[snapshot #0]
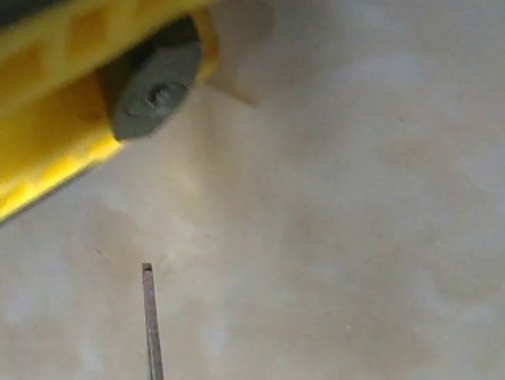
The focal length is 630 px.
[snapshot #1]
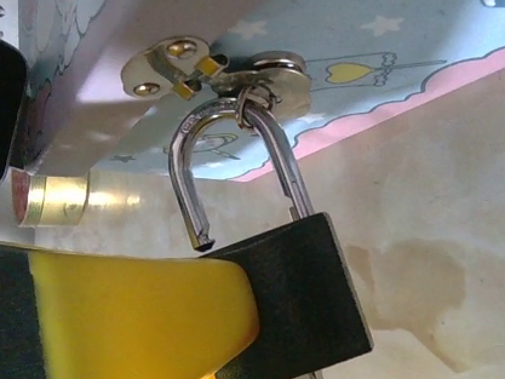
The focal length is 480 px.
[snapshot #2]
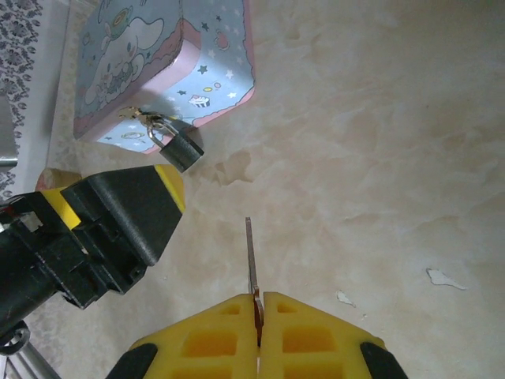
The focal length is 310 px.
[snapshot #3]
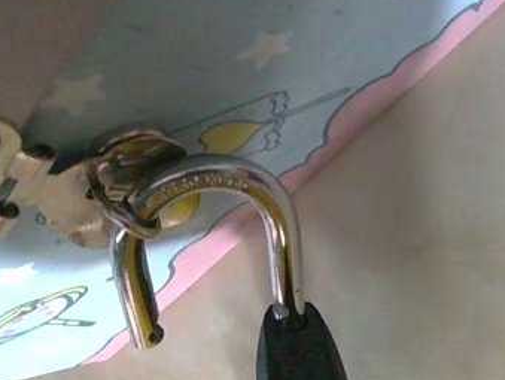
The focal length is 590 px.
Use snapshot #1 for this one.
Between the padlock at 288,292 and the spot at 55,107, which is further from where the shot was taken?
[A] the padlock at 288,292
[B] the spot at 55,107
[B] the spot at 55,107
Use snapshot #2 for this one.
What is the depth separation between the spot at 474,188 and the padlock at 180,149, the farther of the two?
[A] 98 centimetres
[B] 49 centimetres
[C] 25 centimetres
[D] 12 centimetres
[D] 12 centimetres
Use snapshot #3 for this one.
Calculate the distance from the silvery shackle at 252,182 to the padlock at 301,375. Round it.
3 centimetres
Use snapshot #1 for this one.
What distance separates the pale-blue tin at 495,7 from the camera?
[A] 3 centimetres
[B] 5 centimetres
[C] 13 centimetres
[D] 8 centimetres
[D] 8 centimetres
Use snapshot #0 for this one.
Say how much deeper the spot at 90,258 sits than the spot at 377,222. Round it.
3 centimetres
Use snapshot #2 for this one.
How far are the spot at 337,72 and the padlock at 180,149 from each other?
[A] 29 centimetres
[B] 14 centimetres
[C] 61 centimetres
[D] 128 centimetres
[B] 14 centimetres
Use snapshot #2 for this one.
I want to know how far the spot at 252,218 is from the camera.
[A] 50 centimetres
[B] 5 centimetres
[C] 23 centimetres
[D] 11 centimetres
[C] 23 centimetres
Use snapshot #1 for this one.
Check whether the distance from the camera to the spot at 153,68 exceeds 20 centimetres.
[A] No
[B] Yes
[A] No
